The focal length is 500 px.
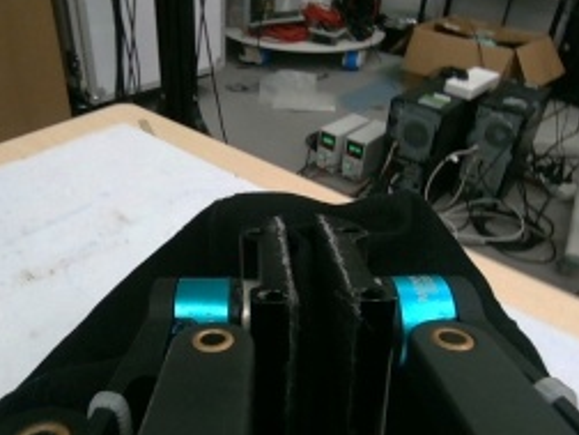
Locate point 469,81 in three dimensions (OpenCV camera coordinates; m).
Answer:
(0.546, -0.413, 1.584)

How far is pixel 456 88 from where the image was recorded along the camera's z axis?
154.6cm

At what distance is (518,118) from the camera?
1545 mm

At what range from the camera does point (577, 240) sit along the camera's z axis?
146.5 cm

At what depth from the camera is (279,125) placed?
2155mm

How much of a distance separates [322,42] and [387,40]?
53.4 cm

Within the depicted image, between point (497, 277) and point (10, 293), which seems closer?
point (10, 293)

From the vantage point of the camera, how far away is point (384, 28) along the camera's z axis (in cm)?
303.5

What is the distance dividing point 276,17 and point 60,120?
1.451 meters

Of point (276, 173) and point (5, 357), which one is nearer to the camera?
point (5, 357)

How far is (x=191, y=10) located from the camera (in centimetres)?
129.6

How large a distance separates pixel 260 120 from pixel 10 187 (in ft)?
5.790

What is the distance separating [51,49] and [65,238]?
1580 mm

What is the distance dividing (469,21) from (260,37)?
1.103 meters

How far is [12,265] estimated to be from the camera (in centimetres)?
37.9

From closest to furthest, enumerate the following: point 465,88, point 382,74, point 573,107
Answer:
1. point 465,88
2. point 573,107
3. point 382,74

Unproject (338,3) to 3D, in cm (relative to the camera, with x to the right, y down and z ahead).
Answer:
(29.1, -129.3, 308.8)

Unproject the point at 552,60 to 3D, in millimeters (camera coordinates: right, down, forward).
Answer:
(1209, -722, 2428)

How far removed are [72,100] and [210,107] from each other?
23.67 inches

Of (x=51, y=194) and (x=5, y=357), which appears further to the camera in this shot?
(x=51, y=194)

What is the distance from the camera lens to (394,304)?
7.9 cm

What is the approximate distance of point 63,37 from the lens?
1.811m

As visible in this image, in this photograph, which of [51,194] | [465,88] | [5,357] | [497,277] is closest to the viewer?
[5,357]
